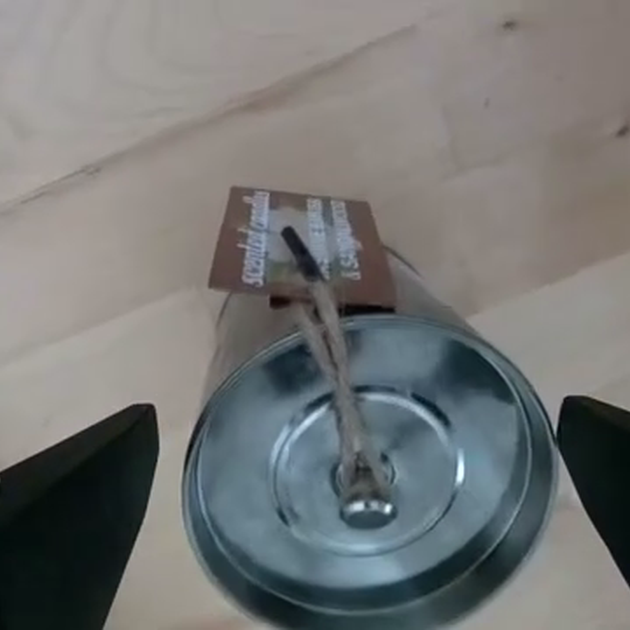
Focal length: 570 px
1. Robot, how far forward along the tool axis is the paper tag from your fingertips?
The paper tag: 1.4cm.
